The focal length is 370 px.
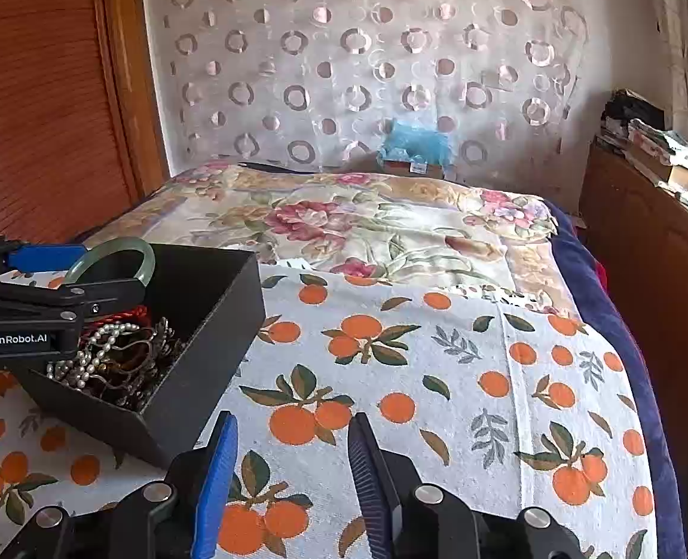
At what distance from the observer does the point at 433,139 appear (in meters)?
1.783

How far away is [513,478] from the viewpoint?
158 millimetres

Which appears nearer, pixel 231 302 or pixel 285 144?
pixel 231 302

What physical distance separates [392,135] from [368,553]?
1972 millimetres

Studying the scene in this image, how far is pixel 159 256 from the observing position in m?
0.232

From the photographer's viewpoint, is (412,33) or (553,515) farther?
(412,33)

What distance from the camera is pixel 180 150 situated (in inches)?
81.62

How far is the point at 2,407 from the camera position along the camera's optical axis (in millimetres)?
169

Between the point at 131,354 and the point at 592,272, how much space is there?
3.603 feet

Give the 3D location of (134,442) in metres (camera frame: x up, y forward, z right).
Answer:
(-0.076, 0.141, -0.099)

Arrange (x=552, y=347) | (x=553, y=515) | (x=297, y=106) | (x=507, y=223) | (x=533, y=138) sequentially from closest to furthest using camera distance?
(x=553, y=515), (x=552, y=347), (x=507, y=223), (x=533, y=138), (x=297, y=106)

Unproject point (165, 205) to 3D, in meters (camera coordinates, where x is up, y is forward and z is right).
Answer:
(0.257, 1.084, -0.566)

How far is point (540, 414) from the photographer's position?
0.191m

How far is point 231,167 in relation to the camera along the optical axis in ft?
4.451

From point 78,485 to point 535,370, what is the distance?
0.952ft

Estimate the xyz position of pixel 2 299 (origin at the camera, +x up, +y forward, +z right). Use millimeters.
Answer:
(-2, 102, -138)

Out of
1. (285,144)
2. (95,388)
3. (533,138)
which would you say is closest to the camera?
(95,388)

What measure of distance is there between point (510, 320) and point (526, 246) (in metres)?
0.835

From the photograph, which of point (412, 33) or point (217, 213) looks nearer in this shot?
point (217, 213)

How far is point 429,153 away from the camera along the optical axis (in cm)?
174.1

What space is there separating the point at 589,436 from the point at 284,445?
186 mm

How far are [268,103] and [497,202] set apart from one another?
1345 mm

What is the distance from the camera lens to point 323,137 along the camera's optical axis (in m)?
1.934
